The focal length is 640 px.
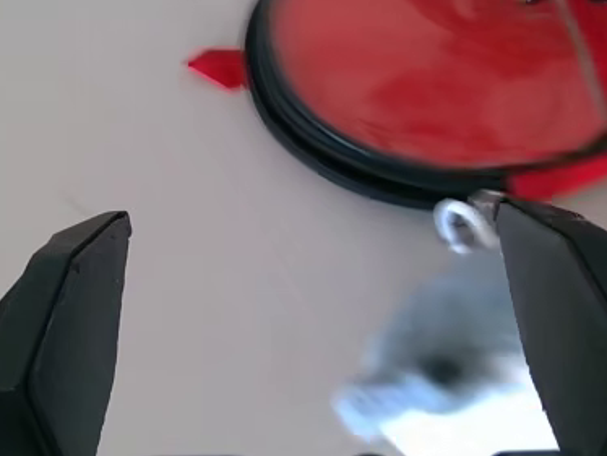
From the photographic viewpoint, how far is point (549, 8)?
12.77 inches

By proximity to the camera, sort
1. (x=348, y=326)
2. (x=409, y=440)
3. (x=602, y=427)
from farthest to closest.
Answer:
(x=348, y=326) → (x=409, y=440) → (x=602, y=427)

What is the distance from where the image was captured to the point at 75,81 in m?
0.302

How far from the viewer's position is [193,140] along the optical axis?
0.290 meters

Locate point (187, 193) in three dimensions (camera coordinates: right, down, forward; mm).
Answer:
(-50, -15, 275)

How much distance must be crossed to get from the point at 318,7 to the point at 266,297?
0.159 metres

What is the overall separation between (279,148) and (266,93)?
0.027 m

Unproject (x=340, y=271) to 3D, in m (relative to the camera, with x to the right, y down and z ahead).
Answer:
(0.014, 0.017, 0.261)

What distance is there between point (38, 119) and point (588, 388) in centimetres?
26.5

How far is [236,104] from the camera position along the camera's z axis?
0.993 ft

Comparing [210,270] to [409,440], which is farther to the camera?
[210,270]

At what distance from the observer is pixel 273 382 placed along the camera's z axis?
0.775ft

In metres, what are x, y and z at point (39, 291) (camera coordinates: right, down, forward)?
(-0.038, 0.009, 0.090)

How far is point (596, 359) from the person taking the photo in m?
0.088

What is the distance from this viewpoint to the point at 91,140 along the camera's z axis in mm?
285

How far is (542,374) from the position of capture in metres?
0.104

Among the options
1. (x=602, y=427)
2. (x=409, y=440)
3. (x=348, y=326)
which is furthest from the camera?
(x=348, y=326)

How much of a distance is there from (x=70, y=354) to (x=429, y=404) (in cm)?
11.1

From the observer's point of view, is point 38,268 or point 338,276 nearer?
point 38,268

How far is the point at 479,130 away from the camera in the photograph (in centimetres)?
28.6

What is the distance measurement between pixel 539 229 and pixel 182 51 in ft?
0.815

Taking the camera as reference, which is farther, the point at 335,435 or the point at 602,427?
the point at 335,435
